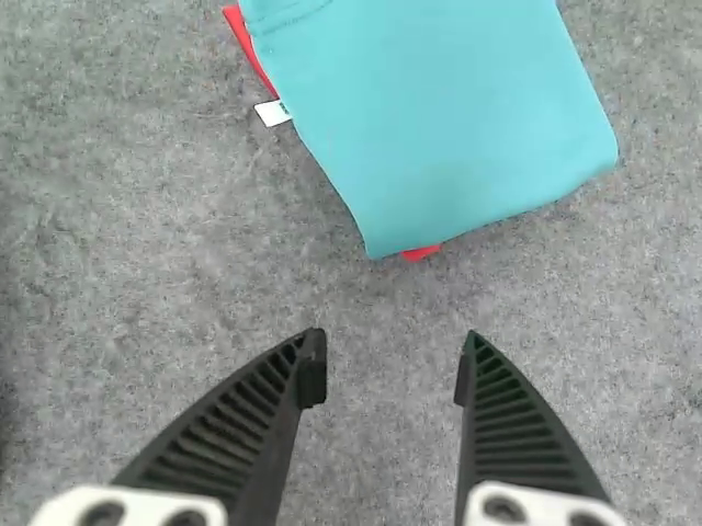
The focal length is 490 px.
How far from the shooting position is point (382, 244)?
0.232 meters

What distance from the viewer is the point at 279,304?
10.20 inches

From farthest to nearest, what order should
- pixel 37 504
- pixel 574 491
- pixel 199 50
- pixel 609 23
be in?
pixel 609 23 → pixel 199 50 → pixel 37 504 → pixel 574 491

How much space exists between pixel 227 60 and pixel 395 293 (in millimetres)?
157

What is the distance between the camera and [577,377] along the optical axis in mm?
274

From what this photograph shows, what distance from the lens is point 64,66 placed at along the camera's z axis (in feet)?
0.854

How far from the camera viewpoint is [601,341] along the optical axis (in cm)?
27.8

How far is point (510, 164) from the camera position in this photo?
0.237m

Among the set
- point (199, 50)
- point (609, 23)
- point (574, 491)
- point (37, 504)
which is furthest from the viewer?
point (609, 23)

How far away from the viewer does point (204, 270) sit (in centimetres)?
25.6

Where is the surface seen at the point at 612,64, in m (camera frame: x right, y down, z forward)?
(0.154, -0.122, 0.304)

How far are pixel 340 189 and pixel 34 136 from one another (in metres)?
0.162

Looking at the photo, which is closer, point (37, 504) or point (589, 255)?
point (37, 504)

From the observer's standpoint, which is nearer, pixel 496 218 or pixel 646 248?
pixel 496 218

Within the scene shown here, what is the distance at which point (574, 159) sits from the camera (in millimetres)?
242

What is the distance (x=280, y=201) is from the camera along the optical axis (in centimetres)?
26.7

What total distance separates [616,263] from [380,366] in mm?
150

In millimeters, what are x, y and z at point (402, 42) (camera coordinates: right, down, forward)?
(20, -107, 240)

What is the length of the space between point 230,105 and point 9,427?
194 millimetres

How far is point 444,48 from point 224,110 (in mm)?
120

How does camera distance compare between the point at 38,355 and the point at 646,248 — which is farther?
the point at 646,248

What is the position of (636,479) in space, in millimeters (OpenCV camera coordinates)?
(150, 118, 270)

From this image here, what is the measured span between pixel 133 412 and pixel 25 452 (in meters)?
0.052
